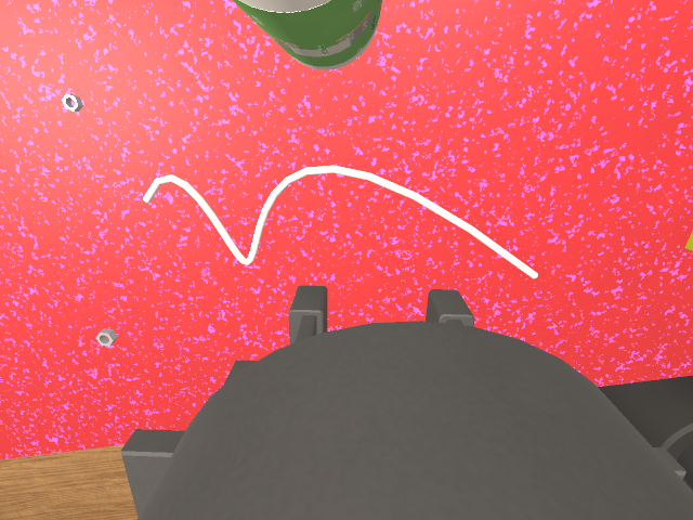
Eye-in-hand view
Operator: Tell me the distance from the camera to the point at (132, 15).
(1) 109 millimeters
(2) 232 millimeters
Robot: 2
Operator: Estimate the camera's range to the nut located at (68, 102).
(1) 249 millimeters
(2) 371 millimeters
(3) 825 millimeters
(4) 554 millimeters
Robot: 1
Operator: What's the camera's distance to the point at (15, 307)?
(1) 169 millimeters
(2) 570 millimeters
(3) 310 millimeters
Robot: 3
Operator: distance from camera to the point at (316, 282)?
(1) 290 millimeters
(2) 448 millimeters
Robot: 1
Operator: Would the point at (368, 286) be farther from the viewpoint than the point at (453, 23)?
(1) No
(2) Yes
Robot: 2
